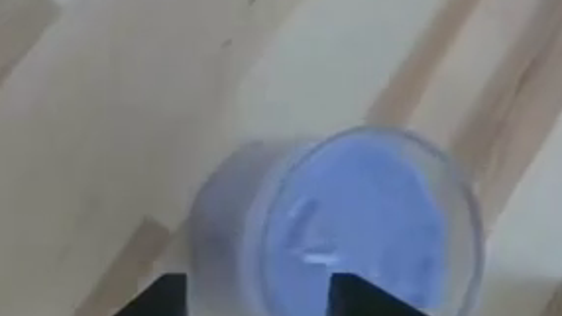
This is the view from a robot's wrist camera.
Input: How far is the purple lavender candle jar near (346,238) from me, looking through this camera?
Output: 0.139 m.
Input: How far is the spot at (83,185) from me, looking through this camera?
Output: 0.139 m.
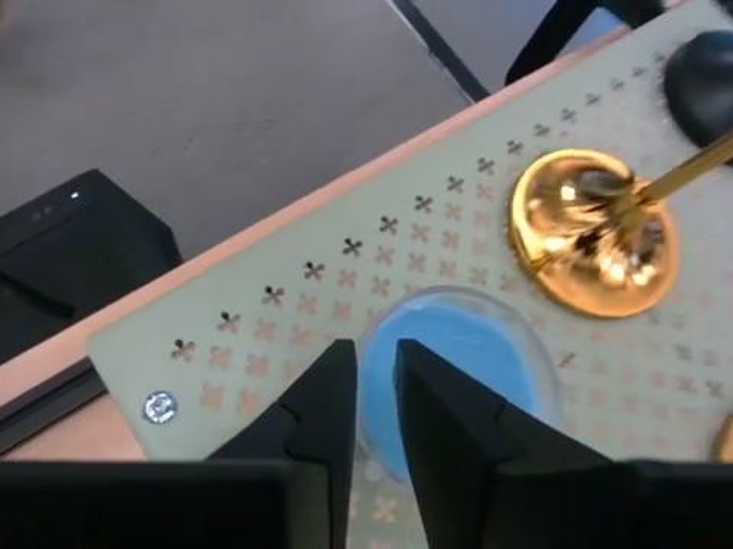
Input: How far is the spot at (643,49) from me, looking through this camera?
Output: 0.235 m.
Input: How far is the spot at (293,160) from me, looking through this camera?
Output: 1.357 m.
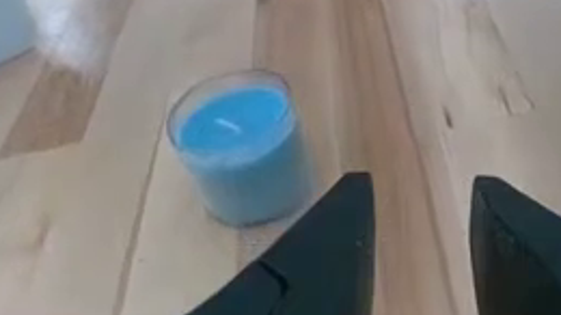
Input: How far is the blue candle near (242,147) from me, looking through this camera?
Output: 0.271 m.
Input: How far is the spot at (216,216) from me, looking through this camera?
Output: 0.297 m.
